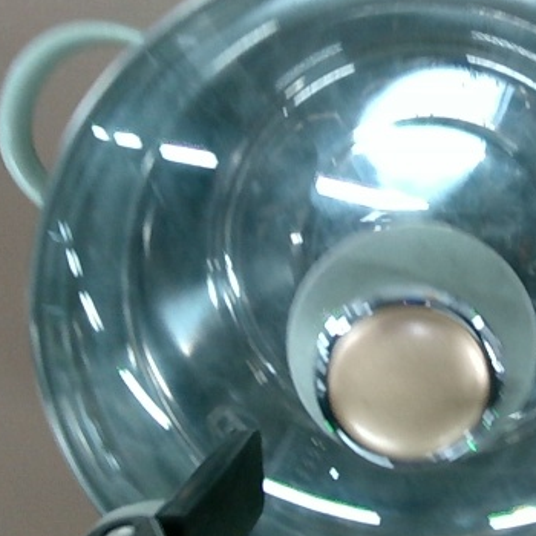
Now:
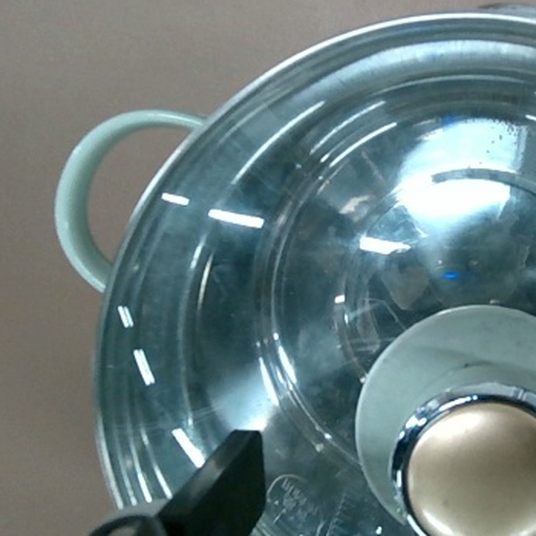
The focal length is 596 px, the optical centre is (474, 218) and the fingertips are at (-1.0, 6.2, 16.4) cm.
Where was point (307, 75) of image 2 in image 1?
out of view
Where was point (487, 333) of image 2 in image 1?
[424, 249]
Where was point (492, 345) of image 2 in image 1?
[428, 261]
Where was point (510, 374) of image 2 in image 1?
[444, 286]
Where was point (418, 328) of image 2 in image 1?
[356, 244]
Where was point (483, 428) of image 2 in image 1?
[408, 333]
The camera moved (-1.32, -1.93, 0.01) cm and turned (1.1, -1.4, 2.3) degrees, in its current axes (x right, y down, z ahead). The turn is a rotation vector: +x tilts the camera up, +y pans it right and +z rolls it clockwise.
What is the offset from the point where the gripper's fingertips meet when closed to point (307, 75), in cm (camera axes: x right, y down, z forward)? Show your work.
Match in image 1: out of view, so can't triangulate
Estimated depth ~ 18.8 cm
Right of the camera = (x - centre x) * depth / focal length = (307 - 474) * 18.8 / 596 = -5.3 cm
Down from the camera = (y - centre y) * depth / focal length = (75 - 218) * 18.8 / 596 = -4.5 cm
Offset = (right, down, depth) - fingertips = (-5.3, -4.5, 18.8) - (-1.0, 6.2, 16.4) = (-4.3, -10.7, 2.4) cm
Between the fingers? no
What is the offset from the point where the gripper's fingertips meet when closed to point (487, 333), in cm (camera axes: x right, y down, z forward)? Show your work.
Match in image 1: (424, 249)
Lens distortion: small
Without the rotation = (424, 249) rotated by (-1.1, 1.4, -2.3) degrees = (440, 262)
Parallax in y = 262 - 333 = -71 px
Pixels from centre = 262 - 218 = 44 px
Depth = (focal length * move down - pixels from centre * move ahead) / parallax = (596 * (-1.93) - 44 * 0.01) / (-71) = (-1150.28 - 0.44) / (-71) = -1150.72 / (-71) = 16.2 cm
Right of the camera = (x - centre x) * depth / focal length = (487 - 474) * 16.2 / 596 = 0.4 cm
Down from the camera = (y - centre y) * depth / focal length = (333 - 218) * 16.2 / 596 = 3.1 cm
Offset = (right, down, depth) - fingertips = (0.4, 3.1, 16.2) - (-1.0, 6.2, 16.4) = (1.4, -3.1, -0.2) cm
Between the fingers? no
